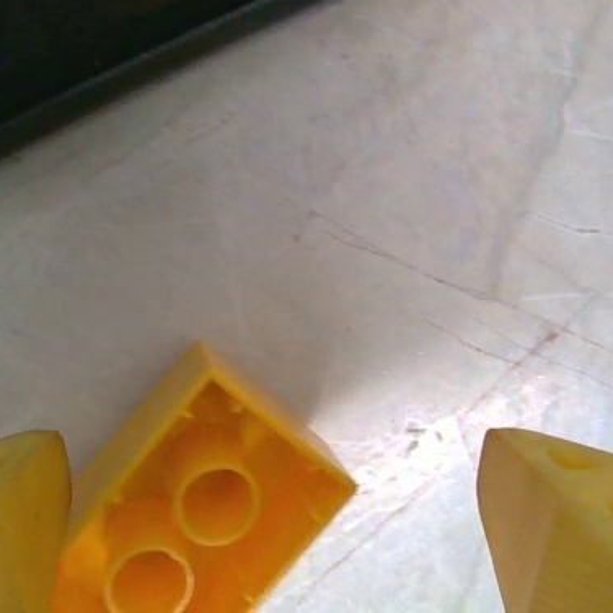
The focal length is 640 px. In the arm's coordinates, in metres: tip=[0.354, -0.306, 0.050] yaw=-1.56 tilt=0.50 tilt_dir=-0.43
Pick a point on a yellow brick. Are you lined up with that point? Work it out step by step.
Yellow brick: pixel (204, 506)
Spot straight below the gripper: (263, 449)
Gap right in the picture ~ -0.009 m
Gap up in the picture ~ -0.009 m
Picture right, in the arm's axes = (cos(yaw), sin(yaw)) = (cos(-1.56), sin(-1.56)) = (0.011, -1.000)
Picture up, in the arm's axes = (-sin(yaw), cos(yaw)) = (1.000, 0.011)
Move = gap right * picture right + gap up * picture up = -0.009 * (0.011, -1.000) + (-0.009) * (1.000, 0.011) = (-0.009, 0.009) m
New position = tip + move = (0.354, -0.306) + (-0.009, 0.009) = (0.345, -0.297) m
Distance to move = sqrt((-0.009)**2 + 0.009**2) = 0.013 m
Lined up (within 0.02 m)? 0.013 < 0.02, so yes
